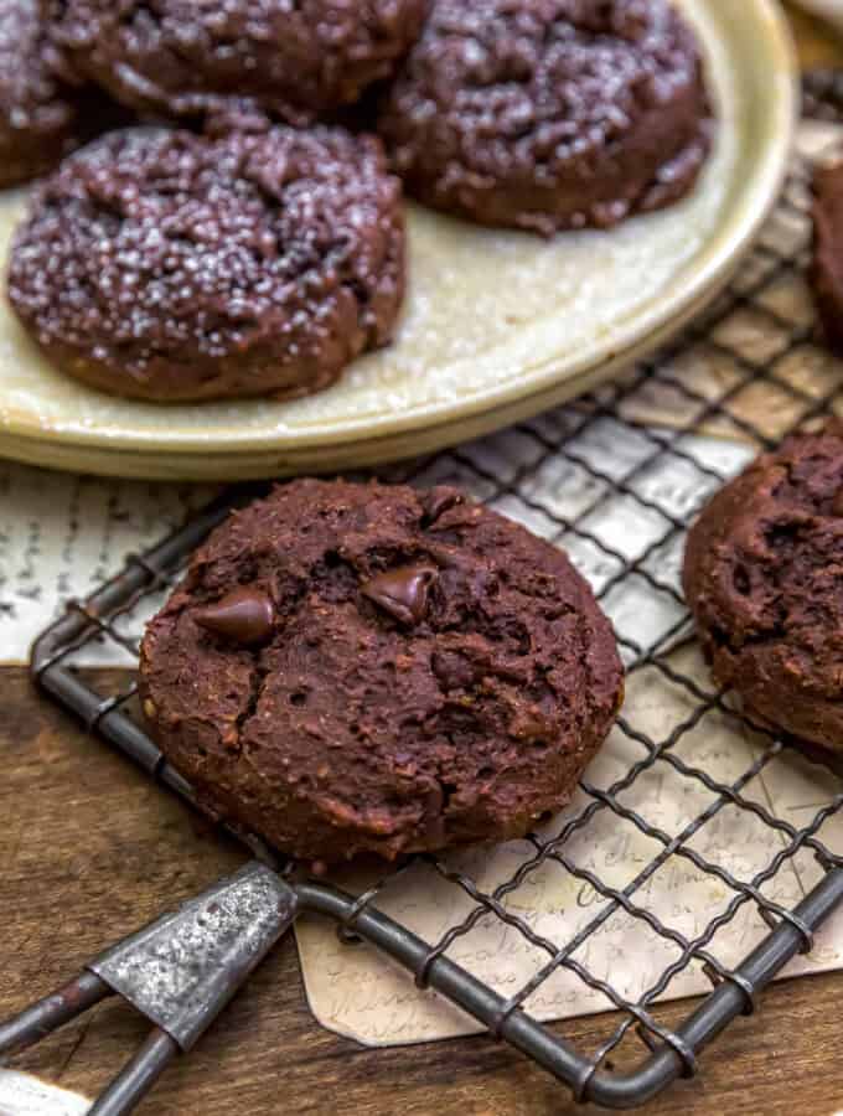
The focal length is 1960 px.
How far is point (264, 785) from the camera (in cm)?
25.9
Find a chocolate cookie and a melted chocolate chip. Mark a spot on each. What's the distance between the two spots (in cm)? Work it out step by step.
Chocolate cookie: at (379, 673), depth ~ 26.3 cm
Melted chocolate chip: at (239, 616), depth ~ 26.6 cm
Gap across the image ~ 2.1 cm
Depth gap = 26.6 - 26.3 = 0.3 cm
Total distance = sqrt(gap across the image**2 + depth gap**2) = sqrt(2.1**2 + 0.3**2) = 2.1 cm
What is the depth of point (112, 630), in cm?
29.4
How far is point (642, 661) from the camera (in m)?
0.29
